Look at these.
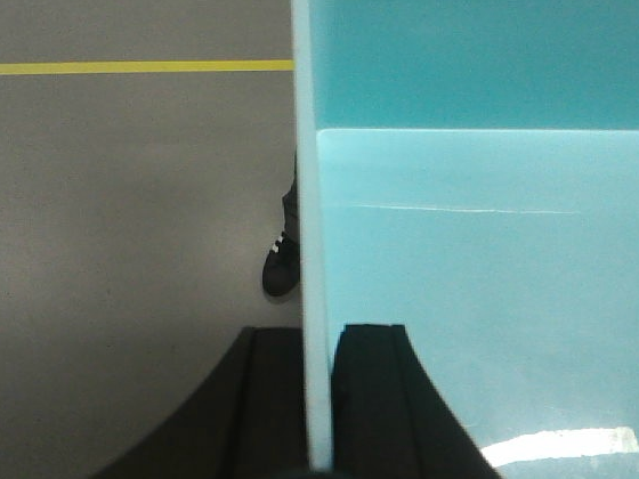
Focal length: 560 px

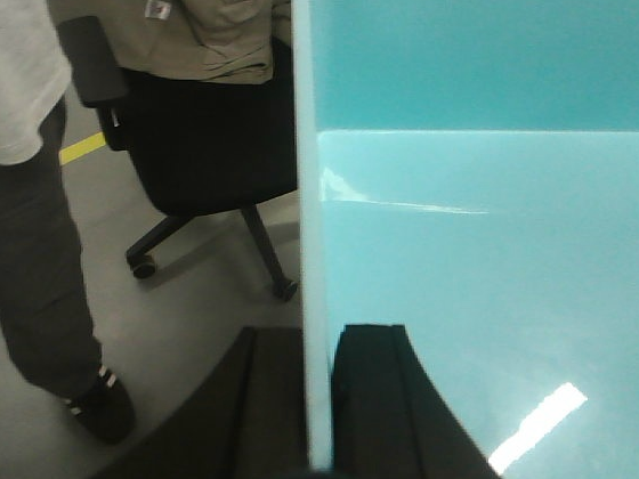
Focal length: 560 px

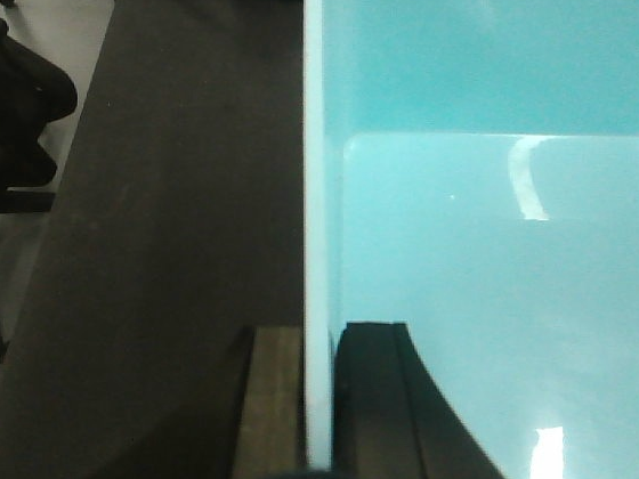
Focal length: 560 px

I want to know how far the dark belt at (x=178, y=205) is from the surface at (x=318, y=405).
Measured point to point, the dark belt at (x=178, y=205) and the surface at (x=318, y=405) are 0.47 meters apart.
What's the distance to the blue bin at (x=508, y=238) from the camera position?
The blue bin at (x=508, y=238) is at a depth of 0.22 meters.
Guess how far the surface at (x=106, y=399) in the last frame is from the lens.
Measured from the camera, the surface at (x=106, y=399) in the last frame is 0.43 meters away.
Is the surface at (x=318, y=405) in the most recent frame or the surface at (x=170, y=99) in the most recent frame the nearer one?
In the comparison between the surface at (x=318, y=405) in the most recent frame and the surface at (x=170, y=99) in the most recent frame, the closer to the camera is the surface at (x=318, y=405) in the most recent frame.
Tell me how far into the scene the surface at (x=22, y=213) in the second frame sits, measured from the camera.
The camera sees the surface at (x=22, y=213) in the second frame at a depth of 0.68 meters.
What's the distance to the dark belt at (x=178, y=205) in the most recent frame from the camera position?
The depth of the dark belt at (x=178, y=205) in the most recent frame is 0.53 meters.
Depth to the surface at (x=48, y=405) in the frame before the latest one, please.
Along the camera's viewing axis, the surface at (x=48, y=405) in the frame before the latest one is 1.27 meters out.
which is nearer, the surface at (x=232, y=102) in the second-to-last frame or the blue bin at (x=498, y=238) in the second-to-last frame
Weighing the surface at (x=232, y=102) in the second-to-last frame against the blue bin at (x=498, y=238) in the second-to-last frame for camera distance, the nearer is the blue bin at (x=498, y=238) in the second-to-last frame.
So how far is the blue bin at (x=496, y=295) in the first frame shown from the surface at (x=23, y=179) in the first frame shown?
The real-world distance between the blue bin at (x=496, y=295) in the first frame shown and the surface at (x=23, y=179) in the first frame shown is approximately 1.51 meters.
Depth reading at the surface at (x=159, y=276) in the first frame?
The camera is separated from the surface at (x=159, y=276) in the first frame by 1.35 meters.
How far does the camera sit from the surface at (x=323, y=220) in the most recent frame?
The surface at (x=323, y=220) in the most recent frame has a depth from the camera of 0.10 meters.
